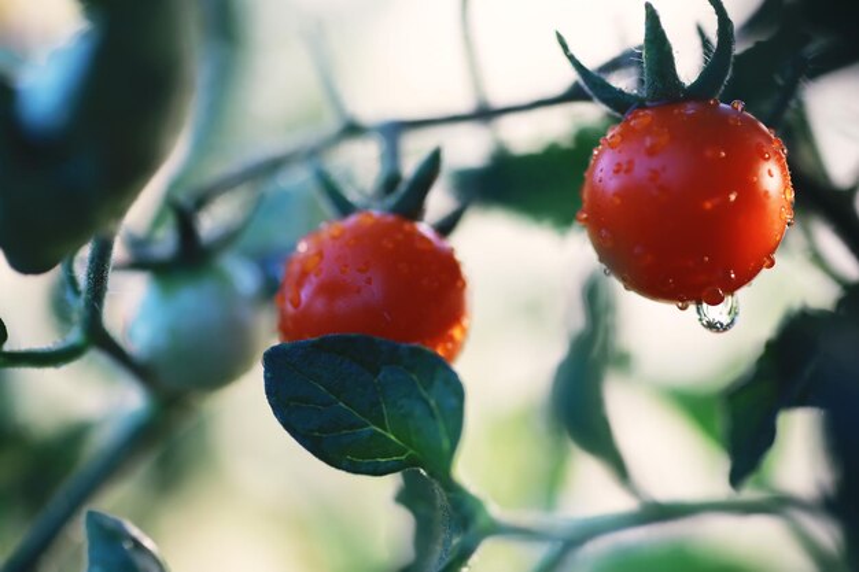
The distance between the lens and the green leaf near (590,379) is 25.0 cm.
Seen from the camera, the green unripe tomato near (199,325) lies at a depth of 24.5 cm.
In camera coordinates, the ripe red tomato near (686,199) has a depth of 19.0 cm.
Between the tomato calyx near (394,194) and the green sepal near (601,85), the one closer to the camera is the green sepal.
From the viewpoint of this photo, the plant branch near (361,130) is 25.1 cm away.
